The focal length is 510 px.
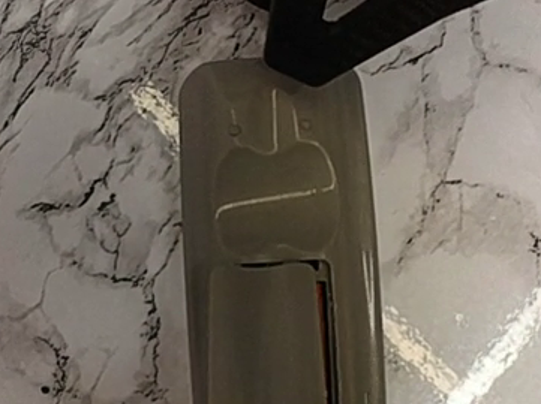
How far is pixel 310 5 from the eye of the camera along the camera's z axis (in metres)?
0.092

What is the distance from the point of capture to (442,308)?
0.135 m

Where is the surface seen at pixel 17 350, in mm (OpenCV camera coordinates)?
(-79, 47, 141)

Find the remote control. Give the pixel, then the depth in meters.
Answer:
[279, 210], 0.117 meters

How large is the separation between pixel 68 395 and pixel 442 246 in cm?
11.9

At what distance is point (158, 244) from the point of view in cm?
14.2

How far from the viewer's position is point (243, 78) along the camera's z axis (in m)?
0.125

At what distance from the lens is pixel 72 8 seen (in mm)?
155

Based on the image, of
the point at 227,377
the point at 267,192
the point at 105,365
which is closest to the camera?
the point at 227,377

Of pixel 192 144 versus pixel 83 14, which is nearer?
pixel 192 144

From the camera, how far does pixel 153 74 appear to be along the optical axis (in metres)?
0.150

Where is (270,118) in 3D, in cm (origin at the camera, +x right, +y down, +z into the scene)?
(0.0, -2.0, 12.2)

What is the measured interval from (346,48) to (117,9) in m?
0.091

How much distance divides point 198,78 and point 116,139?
36mm

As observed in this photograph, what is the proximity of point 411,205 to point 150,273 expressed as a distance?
7.6 cm

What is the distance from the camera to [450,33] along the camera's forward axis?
145mm

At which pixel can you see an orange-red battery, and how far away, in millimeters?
[322, 322], 112 millimeters

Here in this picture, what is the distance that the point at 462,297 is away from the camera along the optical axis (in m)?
0.135

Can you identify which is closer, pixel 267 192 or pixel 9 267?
pixel 267 192
